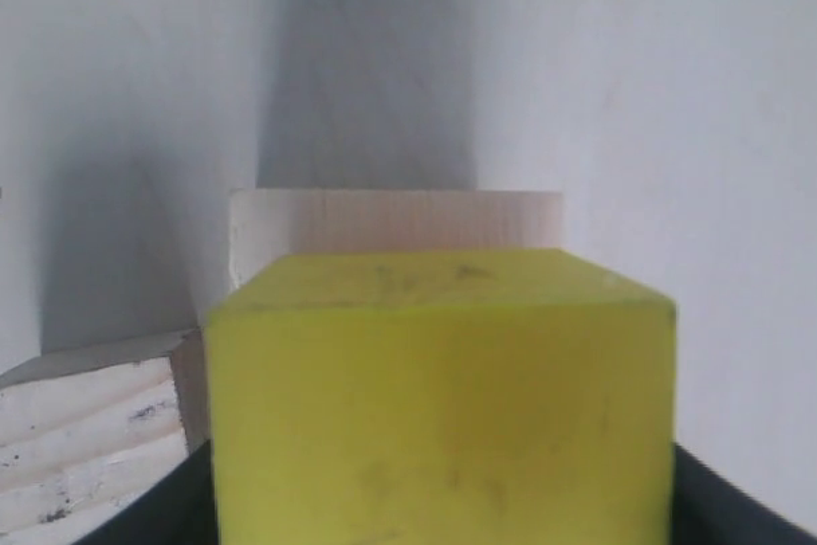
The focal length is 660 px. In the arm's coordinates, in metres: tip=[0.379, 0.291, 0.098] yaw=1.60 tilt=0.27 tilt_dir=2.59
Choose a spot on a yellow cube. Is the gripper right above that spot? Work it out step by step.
Yellow cube: at (443, 426)
Going straight down, the gripper lands at: (377, 329)
Error right in the image ≈ -0.006 m (measured in the arm's xy plane; from this camera angle, the point appears right of the landing spot)
Error up in the image ≈ 0.021 m (measured in the arm's xy plane; from this camera angle, the point appears below the landing spot)
Image right, in the arm's axes = (cos(yaw), sin(yaw)) = (cos(1.60), sin(1.60)) = (-0.029, 1.000)
Image up, in the arm's axes = (-sin(yaw), cos(yaw)) = (-1.000, -0.029)
Move = error right × image right + error up × image up = -0.006 × (-0.029, 1.000) + 0.021 × (-1.000, -0.029) = (-0.021, -0.007) m
Goal = tip + move = (0.379, 0.291) + (-0.021, -0.007) = (0.358, 0.284) m
Length of the move = √((-0.021)² + (-0.007)²) = 0.022 m
Lined up (within 0.02 m)? 0.022 ≥ 0.02, so no
